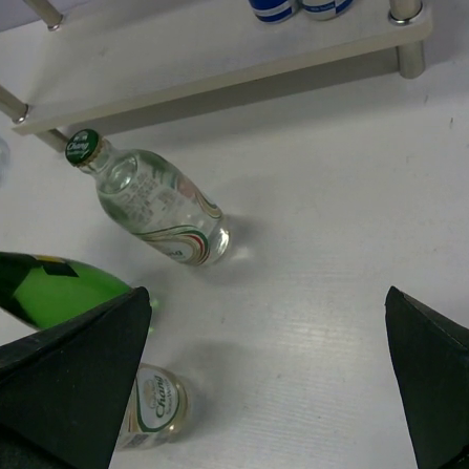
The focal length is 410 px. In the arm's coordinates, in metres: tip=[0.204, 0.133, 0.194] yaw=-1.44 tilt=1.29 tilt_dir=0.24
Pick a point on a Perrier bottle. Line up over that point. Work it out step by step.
Perrier bottle: pixel (44, 291)
Spot straight below the gripper: (369, 365)
Gap right in the image ~ -0.210 m
Gap up in the image ~ 0.047 m
Image right, in the arm's axes = (cos(yaw), sin(yaw)) = (cos(-1.44), sin(-1.44)) = (0.130, -0.991)
Image up, in the arm's axes = (-sin(yaw), cos(yaw)) = (0.991, 0.130)
Move = gap right * image right + gap up * image up = -0.210 * (0.130, -0.991) + 0.047 * (0.991, 0.130) = (0.019, 0.214) m
Target = tip + move = (0.204, 0.133) + (0.019, 0.214) = (0.223, 0.347) m
Length of the move = sqrt(0.019**2 + 0.214**2) = 0.215 m
Lined up already (within 0.02 m)? 0.215 >= 0.02, so no
